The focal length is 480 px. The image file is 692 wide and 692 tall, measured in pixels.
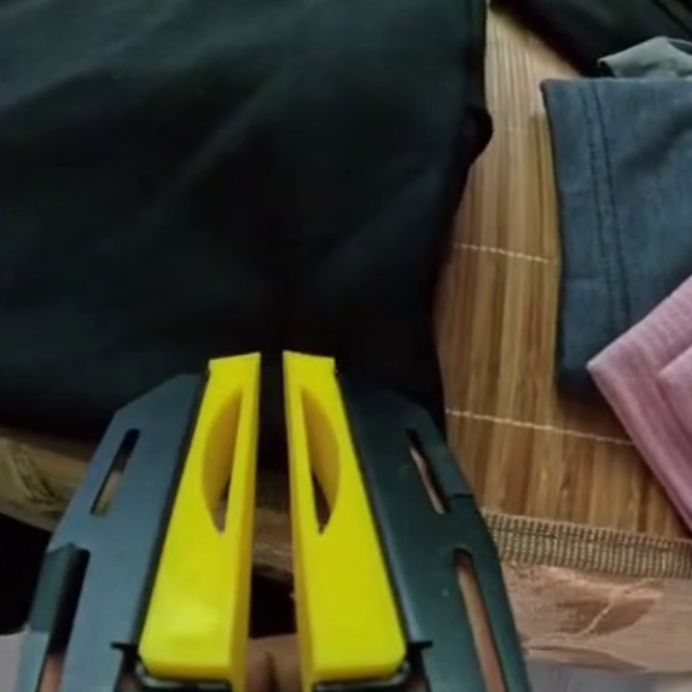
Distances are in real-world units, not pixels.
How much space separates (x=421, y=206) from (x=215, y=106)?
0.116 meters

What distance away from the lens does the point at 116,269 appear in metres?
0.200

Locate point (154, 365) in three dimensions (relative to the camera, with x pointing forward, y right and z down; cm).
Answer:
(18.2, -7.6, 0.7)

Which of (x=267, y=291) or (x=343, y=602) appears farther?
(x=267, y=291)

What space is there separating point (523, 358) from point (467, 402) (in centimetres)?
3.0

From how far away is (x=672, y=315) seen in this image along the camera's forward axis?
6.54 inches

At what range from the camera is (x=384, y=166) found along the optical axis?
18.3cm

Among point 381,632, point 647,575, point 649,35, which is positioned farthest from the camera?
point 649,35

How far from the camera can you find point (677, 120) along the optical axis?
0.637 feet

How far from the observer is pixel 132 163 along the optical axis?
0.213m

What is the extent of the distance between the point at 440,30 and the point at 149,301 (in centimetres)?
18.4

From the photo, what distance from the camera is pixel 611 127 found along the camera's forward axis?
20.6 cm

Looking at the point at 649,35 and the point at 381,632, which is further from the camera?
the point at 649,35

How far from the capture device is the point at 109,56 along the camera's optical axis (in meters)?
0.238

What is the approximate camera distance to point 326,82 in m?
0.200

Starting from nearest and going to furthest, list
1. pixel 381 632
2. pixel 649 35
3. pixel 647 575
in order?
1. pixel 381 632
2. pixel 647 575
3. pixel 649 35

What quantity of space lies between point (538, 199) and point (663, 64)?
122 millimetres

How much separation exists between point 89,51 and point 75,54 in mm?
11

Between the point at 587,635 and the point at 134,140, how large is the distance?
12.84 inches

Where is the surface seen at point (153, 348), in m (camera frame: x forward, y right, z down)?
(0.185, -0.078, 0.000)

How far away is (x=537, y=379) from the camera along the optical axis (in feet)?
0.621

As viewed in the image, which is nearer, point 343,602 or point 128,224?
point 343,602

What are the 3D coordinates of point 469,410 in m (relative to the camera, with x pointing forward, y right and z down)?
(0.187, 0.049, 0.025)
